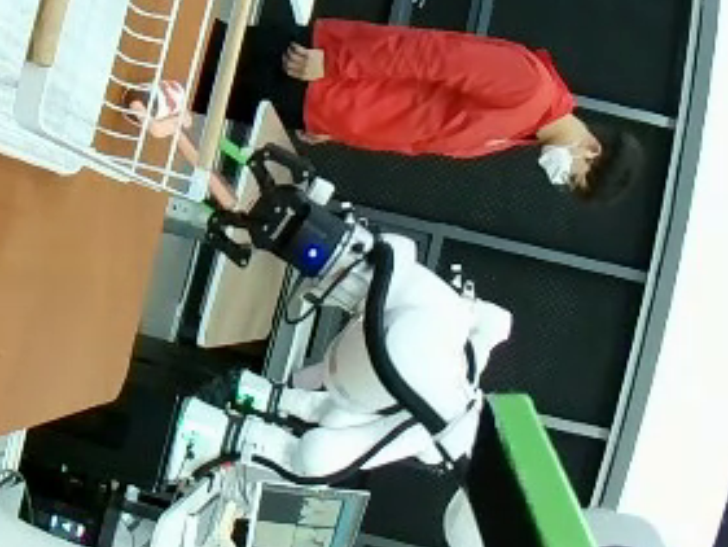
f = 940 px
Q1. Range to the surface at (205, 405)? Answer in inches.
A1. About 78.5 in.

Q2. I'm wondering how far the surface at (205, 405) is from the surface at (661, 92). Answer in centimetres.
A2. Just about 257.9 cm.

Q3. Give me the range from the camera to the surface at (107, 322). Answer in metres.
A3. Close to 1.105 m.

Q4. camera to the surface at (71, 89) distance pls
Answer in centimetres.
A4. That's 80.3 cm.

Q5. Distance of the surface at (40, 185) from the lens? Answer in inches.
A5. That's 31.1 in.

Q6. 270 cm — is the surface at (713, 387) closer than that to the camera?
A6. No

